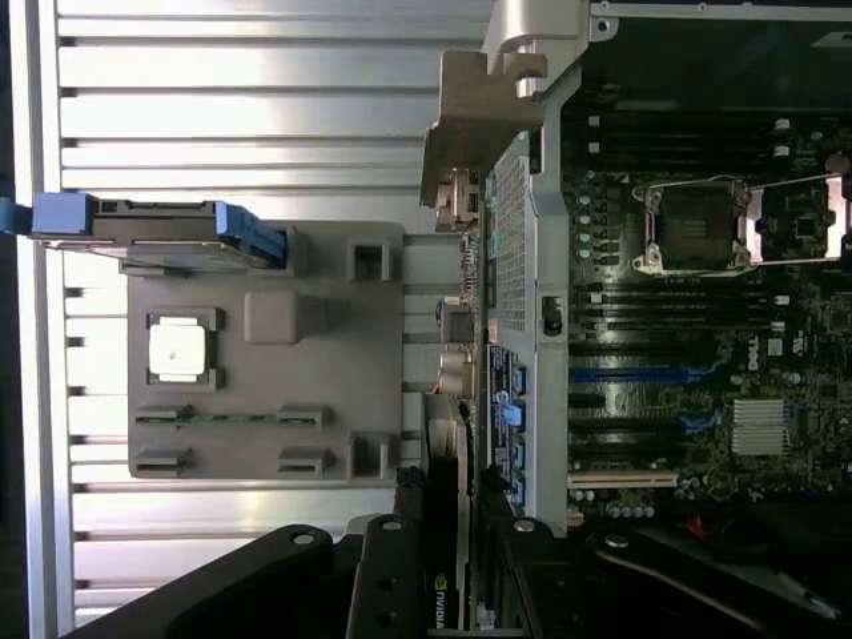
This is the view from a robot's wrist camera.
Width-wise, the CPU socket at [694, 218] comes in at 8cm.
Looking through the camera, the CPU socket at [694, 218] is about 41cm away.
